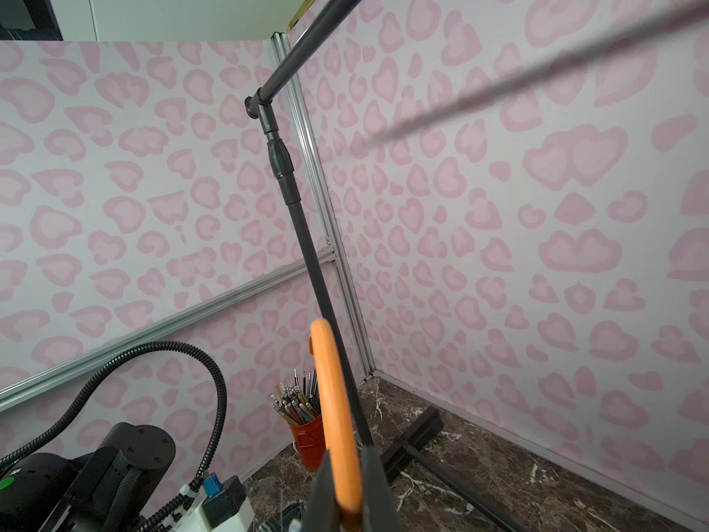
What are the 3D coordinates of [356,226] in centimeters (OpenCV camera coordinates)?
(0.5, -10.1, 82.8)

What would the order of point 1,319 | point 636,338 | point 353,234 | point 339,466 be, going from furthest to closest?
point 353,234 → point 1,319 → point 636,338 → point 339,466

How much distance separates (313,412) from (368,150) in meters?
0.569

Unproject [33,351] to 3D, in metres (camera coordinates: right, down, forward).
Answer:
(-0.600, 0.149, 0.538)

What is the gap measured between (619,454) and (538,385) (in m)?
0.138

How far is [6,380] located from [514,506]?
91.6cm

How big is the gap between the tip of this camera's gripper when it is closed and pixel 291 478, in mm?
715

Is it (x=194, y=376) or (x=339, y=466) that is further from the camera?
(x=194, y=376)

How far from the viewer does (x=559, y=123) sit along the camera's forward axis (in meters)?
0.424

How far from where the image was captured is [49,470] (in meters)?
0.291

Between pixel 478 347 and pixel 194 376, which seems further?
pixel 194 376

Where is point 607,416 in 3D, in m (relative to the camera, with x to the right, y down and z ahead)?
(0.413, 0.229, 0.496)

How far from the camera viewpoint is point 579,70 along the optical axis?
39.2 cm

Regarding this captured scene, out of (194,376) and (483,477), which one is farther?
(194,376)

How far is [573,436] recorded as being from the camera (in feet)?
1.804

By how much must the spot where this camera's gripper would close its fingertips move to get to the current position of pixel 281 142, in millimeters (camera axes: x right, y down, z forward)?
(-109, -225, 354)

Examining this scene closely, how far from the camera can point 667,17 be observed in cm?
32.6

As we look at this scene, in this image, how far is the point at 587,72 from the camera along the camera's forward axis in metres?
0.386

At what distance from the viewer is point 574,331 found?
494mm

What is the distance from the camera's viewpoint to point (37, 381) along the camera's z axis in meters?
0.516

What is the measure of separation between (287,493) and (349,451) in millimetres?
719

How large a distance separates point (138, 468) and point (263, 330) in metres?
0.523

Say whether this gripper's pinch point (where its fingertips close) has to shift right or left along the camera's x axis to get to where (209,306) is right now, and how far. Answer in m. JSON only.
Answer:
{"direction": "left", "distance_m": 0.338}

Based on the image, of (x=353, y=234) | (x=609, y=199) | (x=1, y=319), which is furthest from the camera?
(x=353, y=234)

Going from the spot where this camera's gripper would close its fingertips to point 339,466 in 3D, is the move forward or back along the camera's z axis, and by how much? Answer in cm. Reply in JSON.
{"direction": "back", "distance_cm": 2.5}

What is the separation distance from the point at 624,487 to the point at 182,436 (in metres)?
0.870

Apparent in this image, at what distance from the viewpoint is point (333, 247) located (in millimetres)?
888
